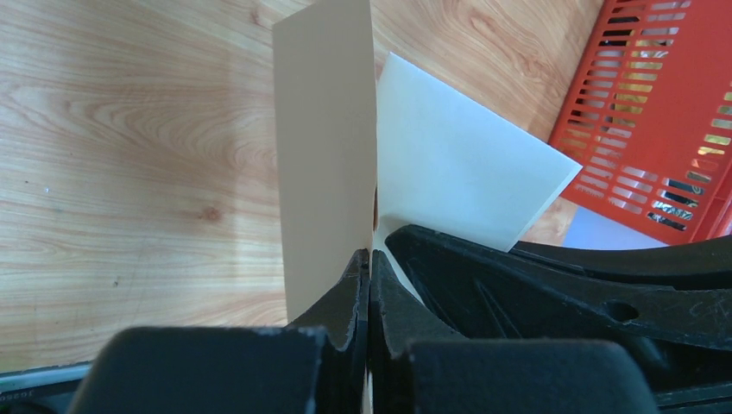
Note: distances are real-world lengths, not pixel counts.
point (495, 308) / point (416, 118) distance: 0.074m
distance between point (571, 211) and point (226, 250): 0.720m
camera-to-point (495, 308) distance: 0.135m
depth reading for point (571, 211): 0.780m
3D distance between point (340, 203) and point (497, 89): 0.369m
